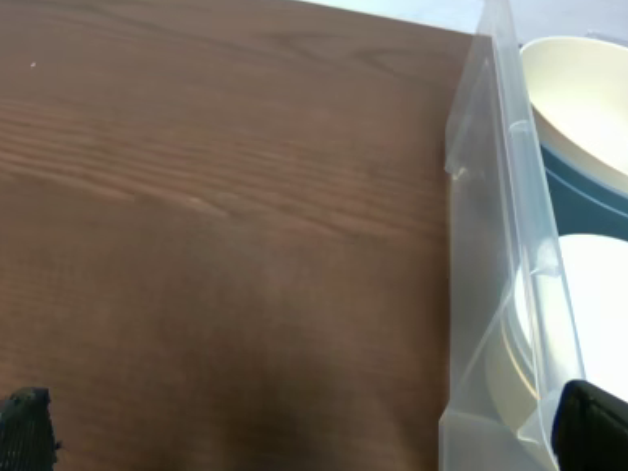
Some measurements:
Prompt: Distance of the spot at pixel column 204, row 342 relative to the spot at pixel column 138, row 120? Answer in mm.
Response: approximately 197 millimeters

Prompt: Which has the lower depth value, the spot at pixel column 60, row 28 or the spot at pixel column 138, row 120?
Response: the spot at pixel column 138, row 120

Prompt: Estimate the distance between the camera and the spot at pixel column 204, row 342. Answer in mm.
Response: approximately 274 millimeters

